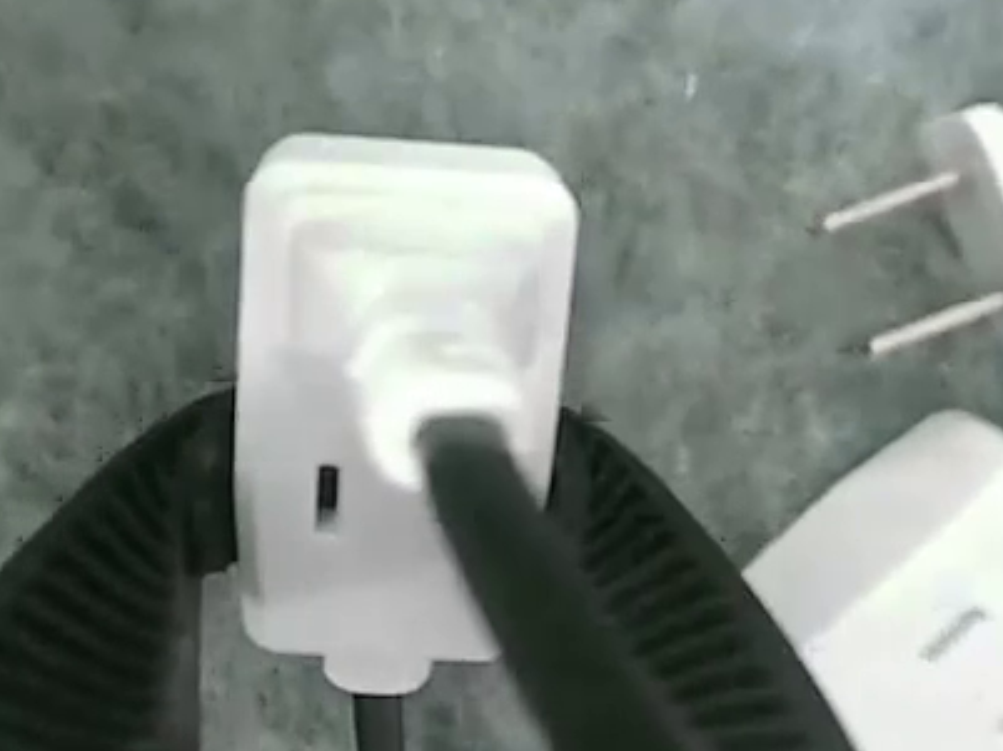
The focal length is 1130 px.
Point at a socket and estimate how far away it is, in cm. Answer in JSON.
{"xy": [402, 285], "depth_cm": 10.4}
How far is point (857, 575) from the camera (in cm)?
13.9
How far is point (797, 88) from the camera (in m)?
0.131
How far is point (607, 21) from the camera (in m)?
0.131
